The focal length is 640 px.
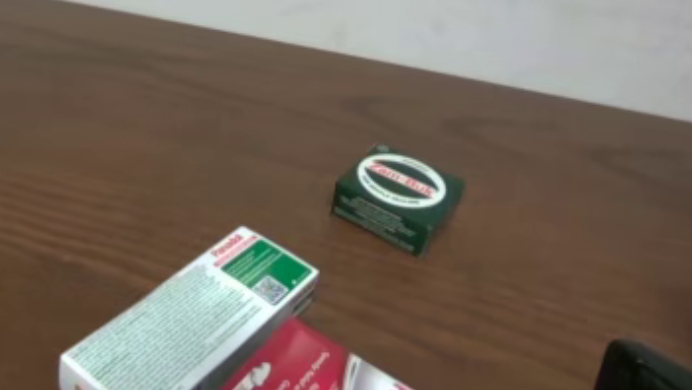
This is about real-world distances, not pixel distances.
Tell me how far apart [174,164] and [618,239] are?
11.67 inches

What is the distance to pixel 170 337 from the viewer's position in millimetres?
273

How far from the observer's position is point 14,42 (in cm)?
52.8

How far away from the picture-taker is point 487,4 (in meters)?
0.57

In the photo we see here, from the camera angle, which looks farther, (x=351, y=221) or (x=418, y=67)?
(x=418, y=67)

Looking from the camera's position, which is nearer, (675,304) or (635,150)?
(675,304)

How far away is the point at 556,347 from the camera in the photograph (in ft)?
1.15

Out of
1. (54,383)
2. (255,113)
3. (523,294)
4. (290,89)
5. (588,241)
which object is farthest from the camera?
(290,89)

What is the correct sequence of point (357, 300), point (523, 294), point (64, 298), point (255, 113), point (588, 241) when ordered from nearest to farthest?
point (64, 298)
point (357, 300)
point (523, 294)
point (588, 241)
point (255, 113)

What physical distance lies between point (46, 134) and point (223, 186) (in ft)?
0.44

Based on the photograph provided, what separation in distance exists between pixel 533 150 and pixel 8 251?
38.4cm

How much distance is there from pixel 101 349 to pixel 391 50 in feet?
1.38

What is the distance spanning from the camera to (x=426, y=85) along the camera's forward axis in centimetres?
58.3

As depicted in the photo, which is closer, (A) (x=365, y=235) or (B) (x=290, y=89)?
(A) (x=365, y=235)

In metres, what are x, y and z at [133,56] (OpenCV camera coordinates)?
(-0.188, -0.122, 0.540)

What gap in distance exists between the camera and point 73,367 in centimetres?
25.3

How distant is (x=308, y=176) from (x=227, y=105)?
0.11 m

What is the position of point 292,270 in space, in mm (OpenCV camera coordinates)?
(-28, 38, 323)

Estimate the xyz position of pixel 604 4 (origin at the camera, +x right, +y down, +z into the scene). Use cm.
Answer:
(21.7, -16.2, 55.8)

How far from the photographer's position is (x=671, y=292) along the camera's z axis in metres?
0.41

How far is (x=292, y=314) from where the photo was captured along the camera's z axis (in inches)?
12.55

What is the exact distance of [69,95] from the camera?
1.542 ft

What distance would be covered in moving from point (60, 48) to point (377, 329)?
0.38 metres
